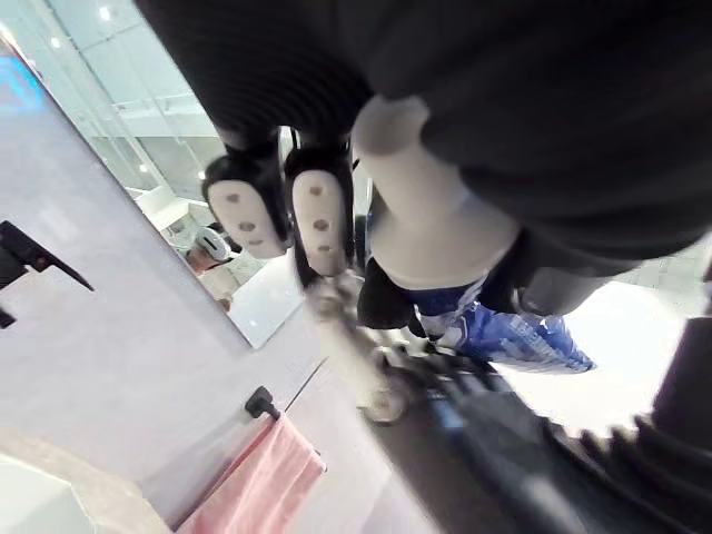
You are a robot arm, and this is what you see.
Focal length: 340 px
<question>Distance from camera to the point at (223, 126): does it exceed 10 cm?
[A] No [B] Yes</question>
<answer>[A]</answer>
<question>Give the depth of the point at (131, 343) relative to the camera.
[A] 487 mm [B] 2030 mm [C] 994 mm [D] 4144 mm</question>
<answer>[A]</answer>
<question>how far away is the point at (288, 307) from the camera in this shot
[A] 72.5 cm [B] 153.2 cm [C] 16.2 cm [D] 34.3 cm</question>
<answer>[A]</answer>
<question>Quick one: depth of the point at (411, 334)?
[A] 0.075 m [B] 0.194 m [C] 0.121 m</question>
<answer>[C]</answer>
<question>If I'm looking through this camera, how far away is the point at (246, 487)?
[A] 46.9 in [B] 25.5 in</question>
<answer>[B]</answer>
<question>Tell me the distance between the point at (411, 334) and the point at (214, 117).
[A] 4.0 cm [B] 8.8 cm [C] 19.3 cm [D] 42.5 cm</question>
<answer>[B]</answer>
